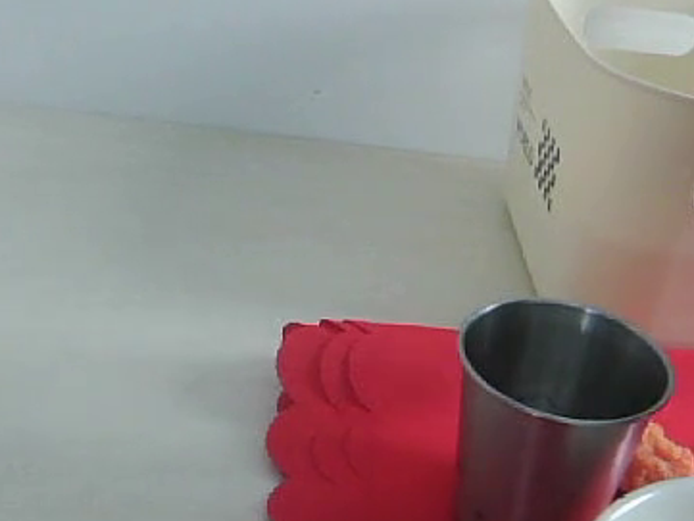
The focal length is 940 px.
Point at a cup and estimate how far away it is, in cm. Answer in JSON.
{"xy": [564, 383], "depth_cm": 35.8}
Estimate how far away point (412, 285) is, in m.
0.517
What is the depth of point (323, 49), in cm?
62.8
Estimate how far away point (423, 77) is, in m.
0.643
